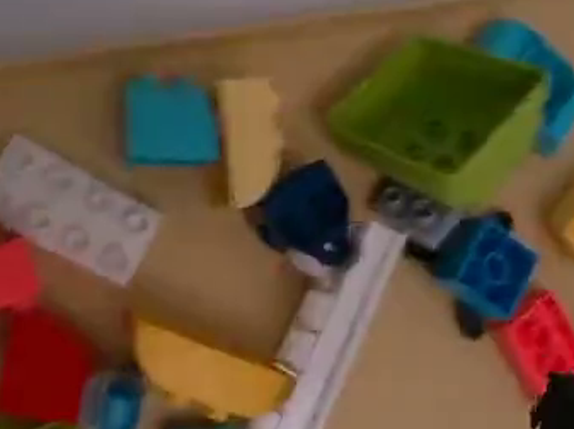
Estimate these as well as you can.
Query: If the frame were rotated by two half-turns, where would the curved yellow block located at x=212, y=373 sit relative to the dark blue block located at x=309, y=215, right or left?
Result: Left.
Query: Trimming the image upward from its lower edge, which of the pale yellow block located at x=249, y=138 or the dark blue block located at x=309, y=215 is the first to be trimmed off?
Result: The dark blue block.
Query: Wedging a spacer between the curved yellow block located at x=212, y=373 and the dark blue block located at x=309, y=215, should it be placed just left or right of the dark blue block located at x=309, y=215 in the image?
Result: Left.
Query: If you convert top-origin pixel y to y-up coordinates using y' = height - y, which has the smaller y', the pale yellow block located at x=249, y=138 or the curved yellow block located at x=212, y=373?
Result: The curved yellow block.
